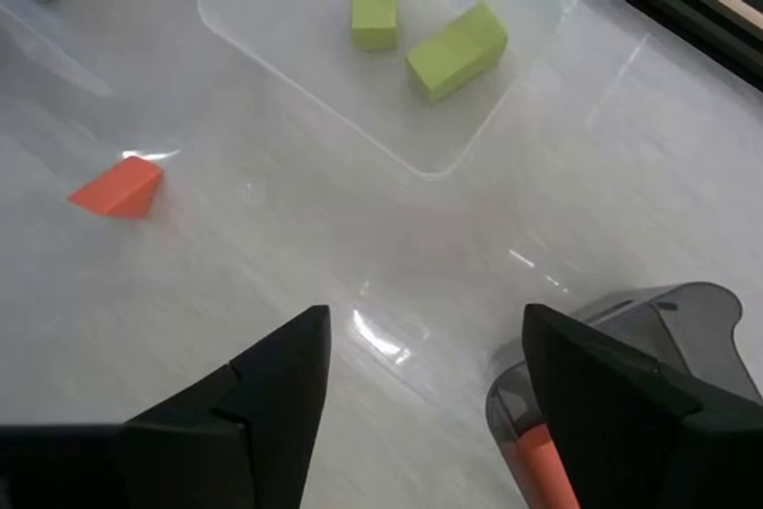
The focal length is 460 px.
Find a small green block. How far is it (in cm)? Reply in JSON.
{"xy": [373, 26], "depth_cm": 29.4}
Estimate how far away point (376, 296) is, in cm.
32.3
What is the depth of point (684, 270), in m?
0.303
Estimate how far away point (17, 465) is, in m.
0.035
